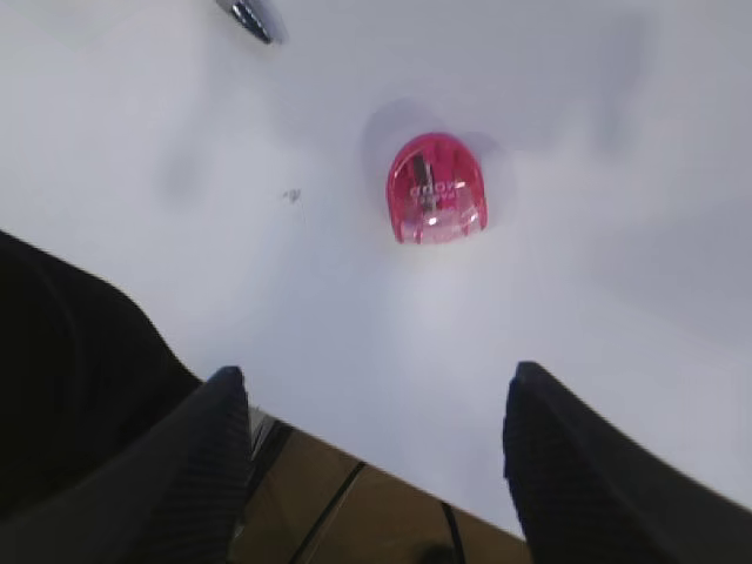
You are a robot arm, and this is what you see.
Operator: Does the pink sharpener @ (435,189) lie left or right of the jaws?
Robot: Right, that's it.
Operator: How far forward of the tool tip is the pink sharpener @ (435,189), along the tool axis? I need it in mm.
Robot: Looks like 104 mm.
